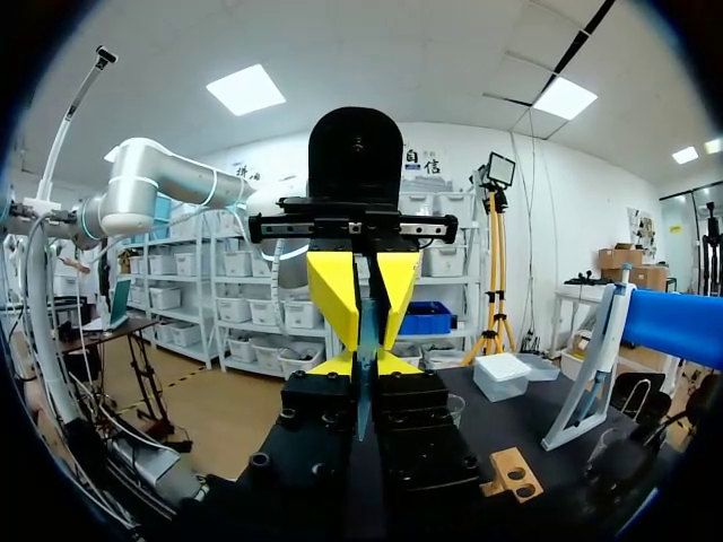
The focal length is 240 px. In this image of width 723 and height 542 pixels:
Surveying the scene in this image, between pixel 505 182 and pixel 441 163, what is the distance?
0.94 metres

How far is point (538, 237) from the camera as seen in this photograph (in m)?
2.14

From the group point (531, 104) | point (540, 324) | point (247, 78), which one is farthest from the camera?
point (540, 324)

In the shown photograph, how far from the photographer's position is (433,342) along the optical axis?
6.883 feet

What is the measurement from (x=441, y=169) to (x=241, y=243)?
2304 millimetres

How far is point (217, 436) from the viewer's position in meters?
0.97

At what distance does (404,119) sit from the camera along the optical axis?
226.6 cm

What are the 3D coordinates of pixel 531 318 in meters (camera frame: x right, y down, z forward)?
(1.820, 0.610, 2.117)

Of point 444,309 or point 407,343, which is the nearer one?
point 444,309

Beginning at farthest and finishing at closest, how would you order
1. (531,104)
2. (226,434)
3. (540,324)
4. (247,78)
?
(540,324)
(531,104)
(247,78)
(226,434)

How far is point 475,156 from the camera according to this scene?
2233 millimetres

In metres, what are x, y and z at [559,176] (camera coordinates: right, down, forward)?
(2.452, -1.103, 2.124)

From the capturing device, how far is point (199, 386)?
1516 millimetres

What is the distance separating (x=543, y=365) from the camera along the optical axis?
0.46 metres

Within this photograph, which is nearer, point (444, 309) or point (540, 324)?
point (444, 309)

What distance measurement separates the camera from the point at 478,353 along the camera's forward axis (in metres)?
1.63

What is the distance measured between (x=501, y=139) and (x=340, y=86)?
1.89m

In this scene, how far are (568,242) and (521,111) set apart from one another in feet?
5.33

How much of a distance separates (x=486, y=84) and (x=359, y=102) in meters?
1.25

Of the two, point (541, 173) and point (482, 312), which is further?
point (541, 173)

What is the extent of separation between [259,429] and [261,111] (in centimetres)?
281.5

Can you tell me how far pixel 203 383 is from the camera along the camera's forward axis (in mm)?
1589

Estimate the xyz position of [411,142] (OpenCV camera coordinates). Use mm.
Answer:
(488, -1303, 2304)
